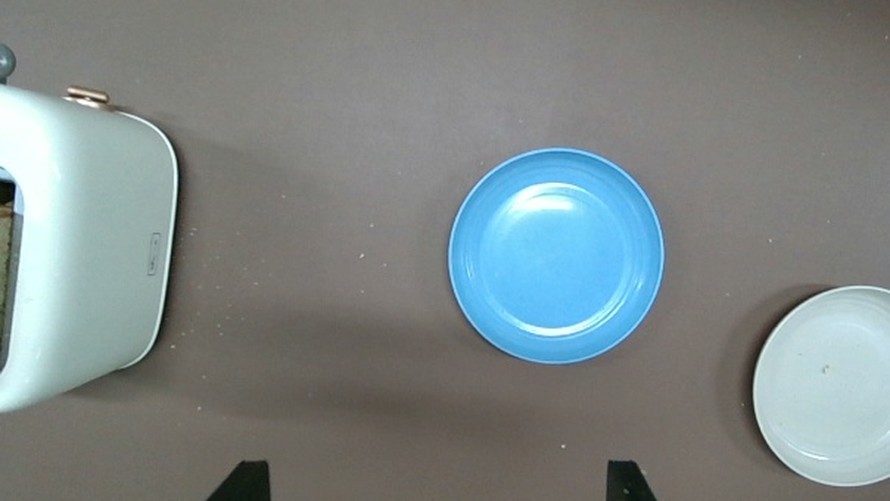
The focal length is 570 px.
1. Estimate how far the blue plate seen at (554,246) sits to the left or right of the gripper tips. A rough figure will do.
right by 83mm
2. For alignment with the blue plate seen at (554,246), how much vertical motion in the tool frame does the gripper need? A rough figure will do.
up by 39mm
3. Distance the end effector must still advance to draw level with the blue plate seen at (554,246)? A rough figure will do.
approx. 377mm
